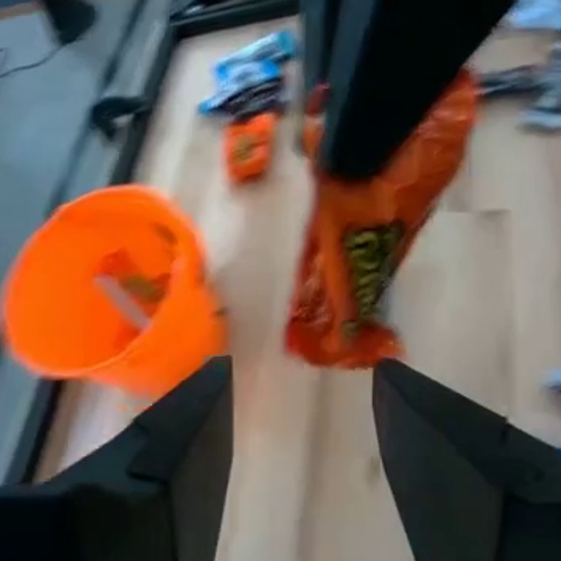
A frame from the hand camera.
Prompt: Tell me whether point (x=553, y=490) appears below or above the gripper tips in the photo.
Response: Point (x=553, y=490) appears below the gripper tips in the photo.

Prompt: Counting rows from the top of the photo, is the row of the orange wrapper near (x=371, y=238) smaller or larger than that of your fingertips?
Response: The row number is smaller for the orange wrapper near (x=371, y=238).

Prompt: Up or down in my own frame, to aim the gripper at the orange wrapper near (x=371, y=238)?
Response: Move up.

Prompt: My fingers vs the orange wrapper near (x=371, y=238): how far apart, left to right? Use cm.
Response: 1.3 cm to the right or so.

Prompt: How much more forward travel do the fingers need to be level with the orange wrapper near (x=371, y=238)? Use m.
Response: Something like 0.006 m.

